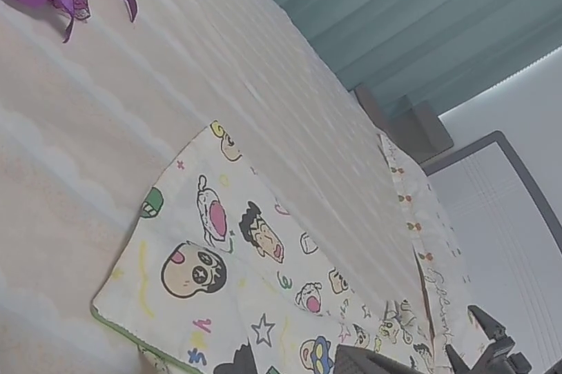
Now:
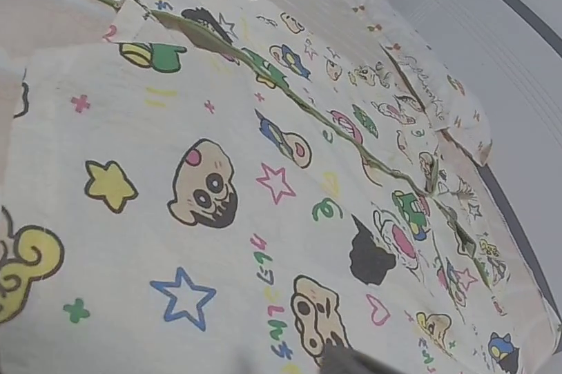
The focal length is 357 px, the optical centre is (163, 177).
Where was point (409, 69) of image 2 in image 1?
[433, 288]
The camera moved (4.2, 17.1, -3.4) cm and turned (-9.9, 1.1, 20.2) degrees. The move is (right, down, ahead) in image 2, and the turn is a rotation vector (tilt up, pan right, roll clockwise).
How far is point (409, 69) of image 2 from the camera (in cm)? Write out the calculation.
Same point in image 1: (433, 288)
Lens distortion: too large to triangulate
Depth by eye ≈ 74.6 cm
